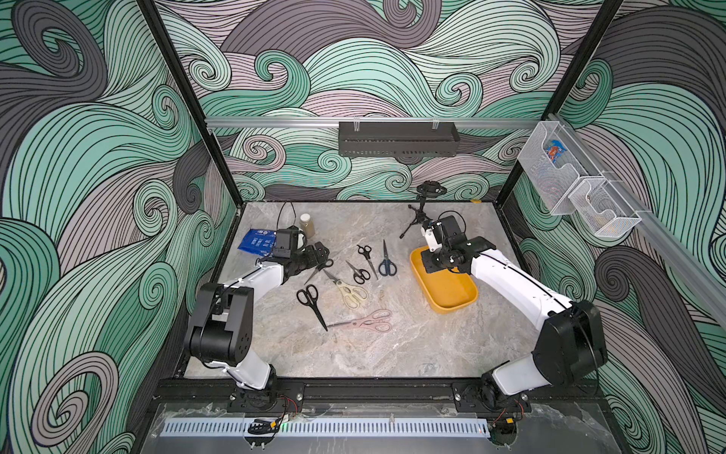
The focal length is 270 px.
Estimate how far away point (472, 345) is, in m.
0.842
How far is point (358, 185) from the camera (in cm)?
121.1
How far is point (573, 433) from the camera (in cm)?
70.0
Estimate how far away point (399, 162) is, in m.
1.137
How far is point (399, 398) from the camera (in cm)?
76.2
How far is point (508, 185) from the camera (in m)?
1.186
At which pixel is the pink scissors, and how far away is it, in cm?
(374, 321), 88.5 cm
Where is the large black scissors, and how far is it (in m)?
(309, 297), 0.940 m
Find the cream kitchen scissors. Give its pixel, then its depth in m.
(351, 295), 0.938 m
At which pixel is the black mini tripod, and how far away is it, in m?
(429, 188), 0.886 m
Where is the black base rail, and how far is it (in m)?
(204, 392), 0.760 m
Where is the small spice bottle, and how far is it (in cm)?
(307, 226), 104.8 cm
